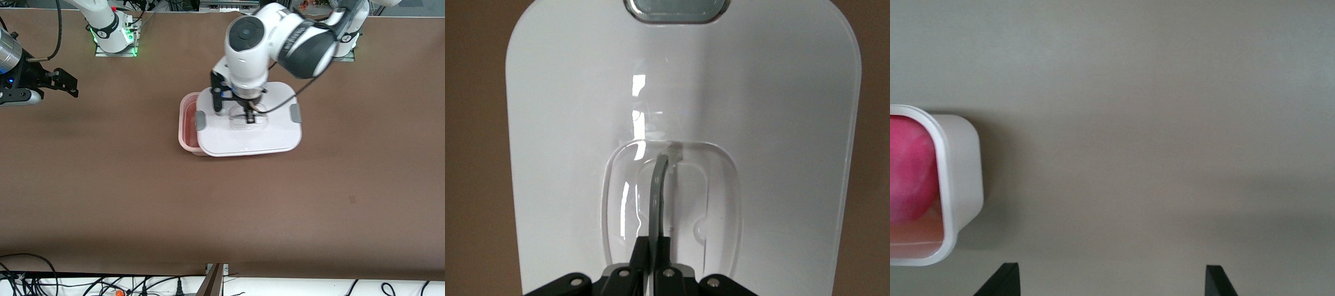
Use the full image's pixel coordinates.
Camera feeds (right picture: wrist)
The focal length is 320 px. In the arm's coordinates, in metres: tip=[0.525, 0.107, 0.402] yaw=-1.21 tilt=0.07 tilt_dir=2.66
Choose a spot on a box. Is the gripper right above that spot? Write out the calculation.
Box: at (958, 173)
Going straight down, the gripper lands at: (1141, 154)
Gap right in the picture ≈ -0.269 m
Gap up in the picture ≈ -0.008 m
Picture right, in the arm's axes = (cos(yaw), sin(yaw)) = (cos(-1.21), sin(-1.21)) = (0.353, -0.936)
Picture up, in the arm's axes = (-sin(yaw), cos(yaw)) = (0.936, 0.353)
Move = gap right · picture right + gap up · picture up = -0.269 · (0.353, -0.936) + (-0.008) · (0.936, 0.353) = (-0.102, 0.249) m
Target = tip + move = (0.525, 0.107) + (-0.102, 0.249) = (0.423, 0.356) m
Distance to move = √((-0.102)² + 0.249²) = 0.269 m
Lined up (within 0.02 m)? 0.269 ≥ 0.02, so no
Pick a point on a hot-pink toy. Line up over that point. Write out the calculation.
Hot-pink toy: at (903, 169)
Going straight down, the gripper lands at: (1141, 154)
Gap right in the picture ≈ -0.318 m
Gap up in the picture ≈ 0.006 m, ignoring height (the point only appears below the landing spot because of the viewpoint)
Picture right, in the arm's axes = (cos(yaw), sin(yaw)) = (cos(-1.21), sin(-1.21)) = (0.353, -0.936)
Picture up, in the arm's axes = (-sin(yaw), cos(yaw)) = (0.936, 0.353)
Move = gap right · picture right + gap up · picture up = -0.318 · (0.353, -0.936) + 0.006 · (0.936, 0.353) = (-0.107, 0.300) m
Target = tip + move = (0.525, 0.107) + (-0.107, 0.300) = (0.418, 0.407) m
Distance to move = √((-0.107)² + 0.300²) = 0.319 m
Lined up before moving (within 0.02 m)? 0.319 ≥ 0.02, so no
